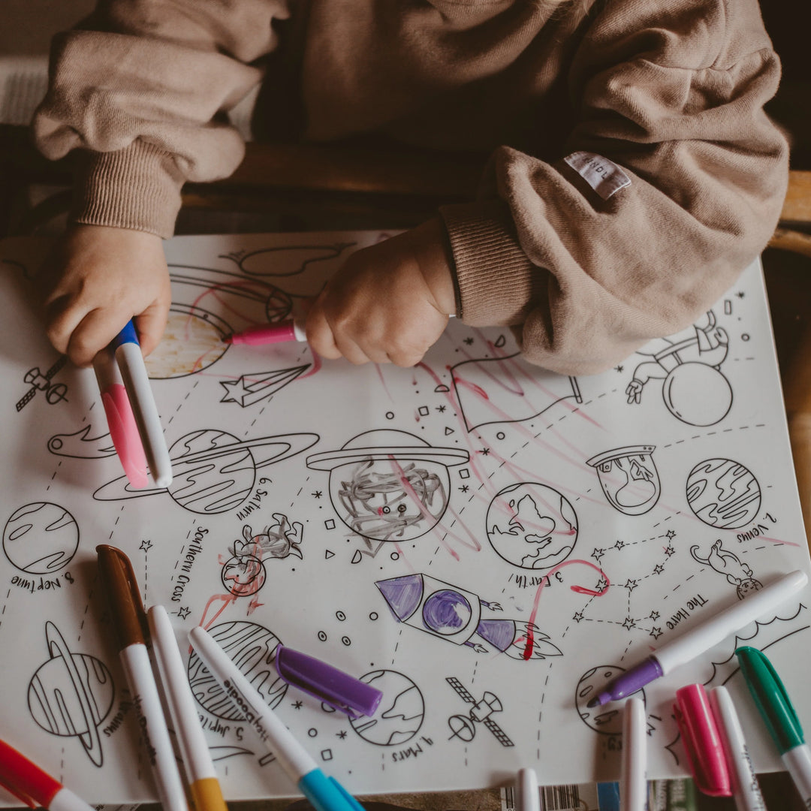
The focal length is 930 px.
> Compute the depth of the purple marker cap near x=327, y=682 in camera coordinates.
0.439 m
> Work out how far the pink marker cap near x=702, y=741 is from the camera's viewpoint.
0.430 m
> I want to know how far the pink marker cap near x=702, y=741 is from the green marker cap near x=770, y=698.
0.039 m
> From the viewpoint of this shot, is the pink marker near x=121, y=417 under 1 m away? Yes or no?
yes
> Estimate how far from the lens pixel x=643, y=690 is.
0.445 m
